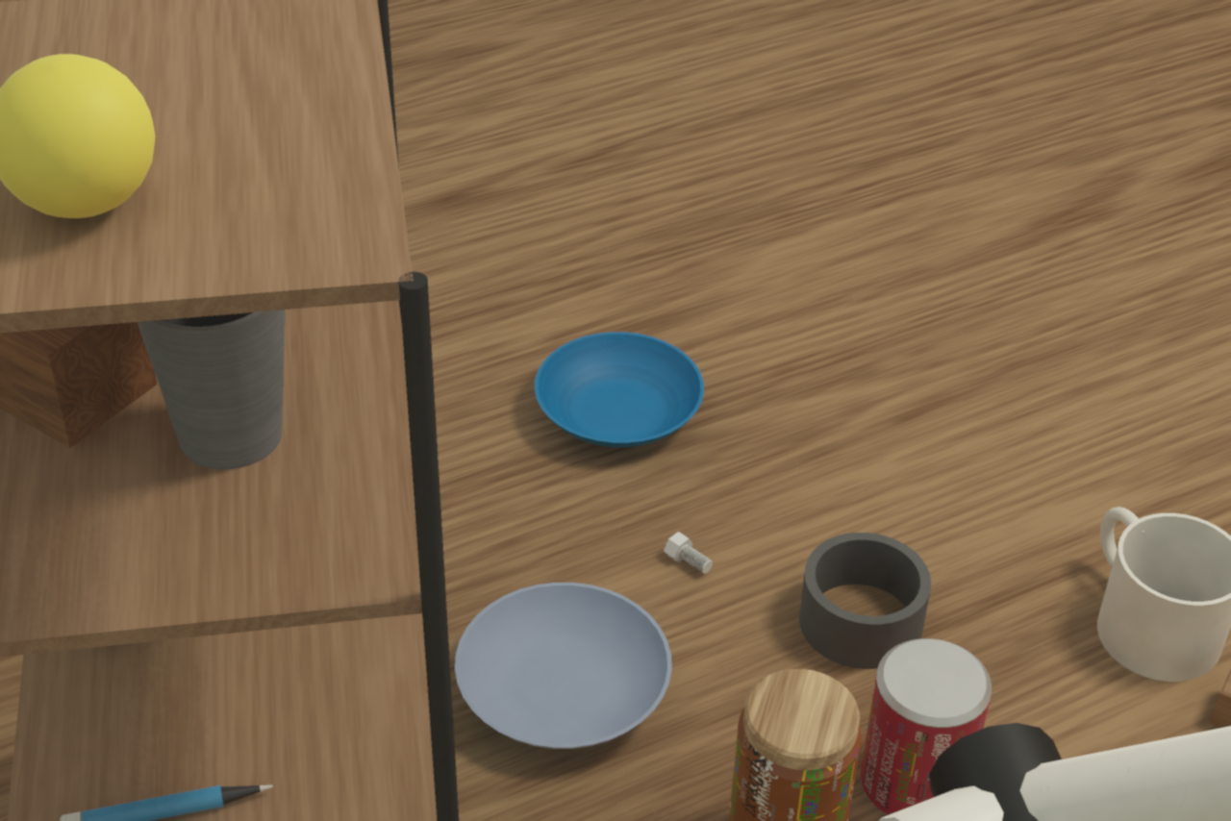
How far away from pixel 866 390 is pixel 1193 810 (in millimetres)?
812

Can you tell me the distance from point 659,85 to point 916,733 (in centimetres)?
93.6

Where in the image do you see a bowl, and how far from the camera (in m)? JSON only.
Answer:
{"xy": [618, 388], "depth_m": 1.594}

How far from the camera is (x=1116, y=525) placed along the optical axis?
4.888 feet

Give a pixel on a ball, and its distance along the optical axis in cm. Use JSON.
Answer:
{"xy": [73, 136], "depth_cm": 75.2}

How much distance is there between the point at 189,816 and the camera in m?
1.027

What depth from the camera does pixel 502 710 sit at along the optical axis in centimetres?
132.9

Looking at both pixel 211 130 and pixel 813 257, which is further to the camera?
pixel 813 257

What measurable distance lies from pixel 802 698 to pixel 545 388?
1.547 feet

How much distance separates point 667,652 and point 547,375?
0.320 metres

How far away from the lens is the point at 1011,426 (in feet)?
5.167

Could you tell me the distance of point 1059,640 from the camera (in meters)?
1.398

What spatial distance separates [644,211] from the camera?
70.55 inches

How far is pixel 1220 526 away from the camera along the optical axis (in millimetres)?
1491

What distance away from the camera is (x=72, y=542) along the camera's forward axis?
3.011ft

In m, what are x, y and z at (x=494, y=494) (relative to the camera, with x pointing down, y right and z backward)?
(0.066, -0.095, -1.502)

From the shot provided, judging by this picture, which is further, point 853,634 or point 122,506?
point 853,634

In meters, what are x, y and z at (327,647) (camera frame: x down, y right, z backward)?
(0.139, -0.169, -1.119)

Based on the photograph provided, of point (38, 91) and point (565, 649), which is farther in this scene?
point (565, 649)
